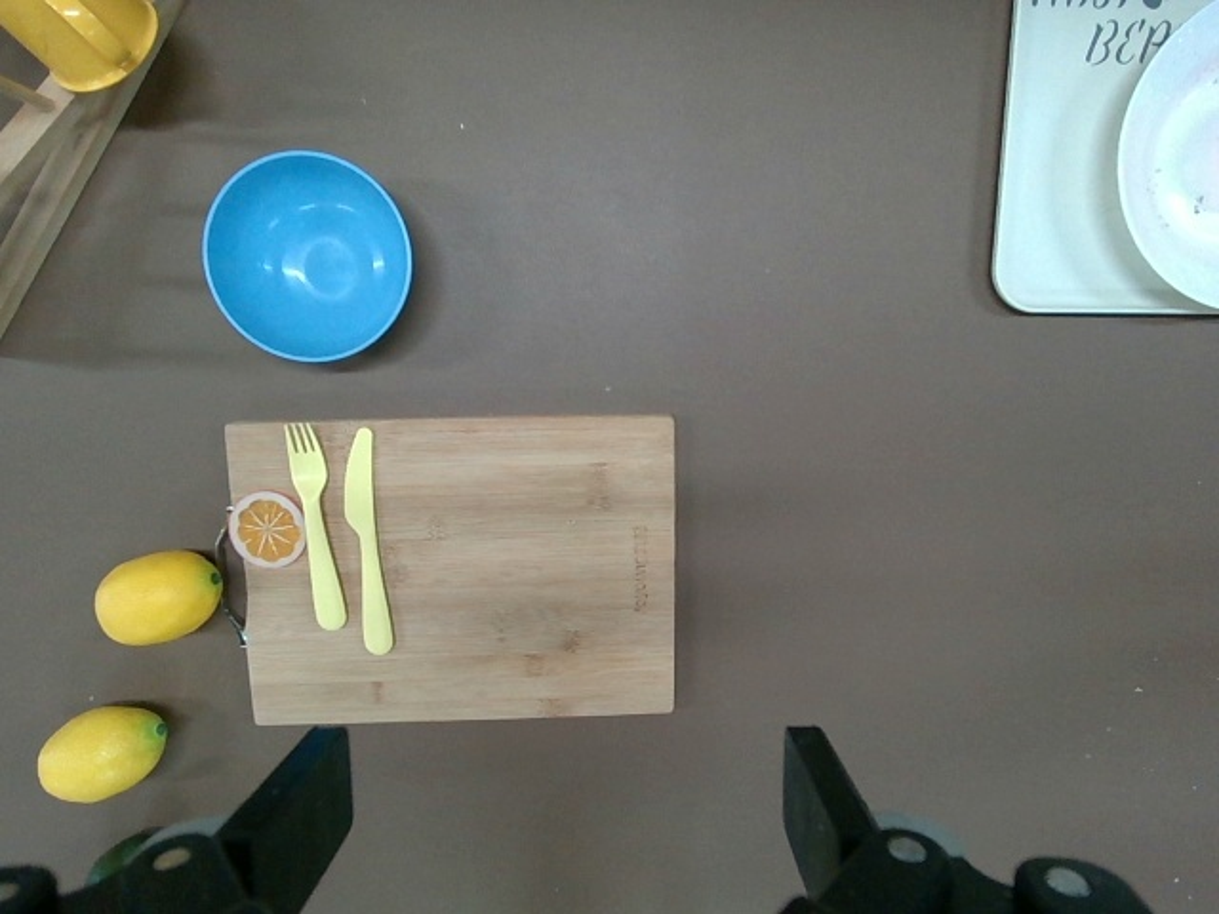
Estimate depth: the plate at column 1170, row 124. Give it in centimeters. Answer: 54.7
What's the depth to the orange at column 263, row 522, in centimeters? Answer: 54.6
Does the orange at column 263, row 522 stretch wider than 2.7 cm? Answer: Yes.
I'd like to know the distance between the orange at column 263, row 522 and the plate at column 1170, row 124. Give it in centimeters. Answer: 73.8
